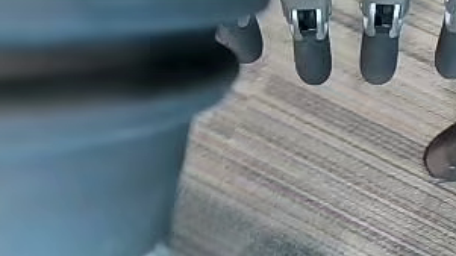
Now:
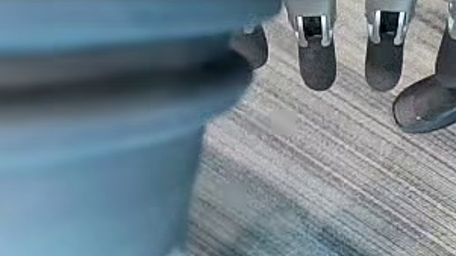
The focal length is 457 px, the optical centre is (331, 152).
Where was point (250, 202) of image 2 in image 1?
out of view
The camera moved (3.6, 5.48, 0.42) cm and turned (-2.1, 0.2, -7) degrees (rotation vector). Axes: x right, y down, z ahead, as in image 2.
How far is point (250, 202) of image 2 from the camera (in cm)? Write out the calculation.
Same point in image 1: out of view, so can't triangulate
Estimated depth: about 60.1 cm
